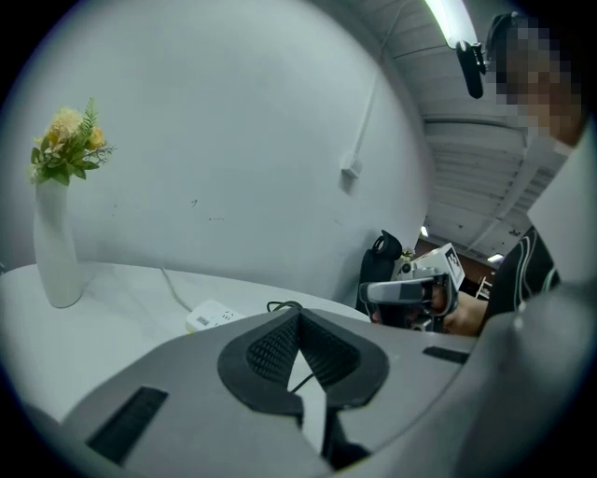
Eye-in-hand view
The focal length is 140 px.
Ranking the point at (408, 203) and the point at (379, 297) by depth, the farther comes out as the point at (408, 203).
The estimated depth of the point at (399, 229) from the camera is 119 cm.
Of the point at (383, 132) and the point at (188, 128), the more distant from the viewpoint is the point at (383, 132).
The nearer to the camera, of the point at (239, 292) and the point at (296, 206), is the point at (239, 292).
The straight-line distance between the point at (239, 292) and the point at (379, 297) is 40 cm.
